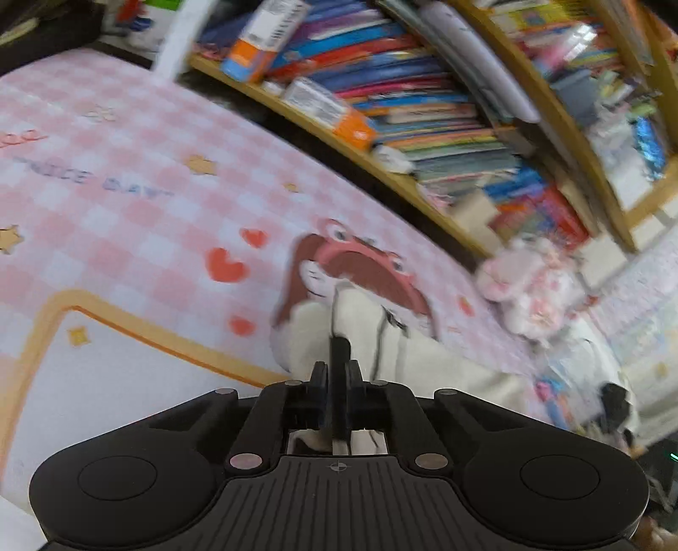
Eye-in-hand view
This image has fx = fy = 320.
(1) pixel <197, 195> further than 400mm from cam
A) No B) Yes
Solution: A
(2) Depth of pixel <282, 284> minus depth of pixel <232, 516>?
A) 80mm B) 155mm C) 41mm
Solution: B
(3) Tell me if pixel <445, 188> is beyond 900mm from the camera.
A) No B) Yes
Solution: A
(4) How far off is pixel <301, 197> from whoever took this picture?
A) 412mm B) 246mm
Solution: B
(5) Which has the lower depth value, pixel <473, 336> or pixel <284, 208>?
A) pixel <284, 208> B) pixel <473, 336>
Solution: A
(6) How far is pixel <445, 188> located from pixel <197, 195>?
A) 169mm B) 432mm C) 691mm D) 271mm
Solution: B
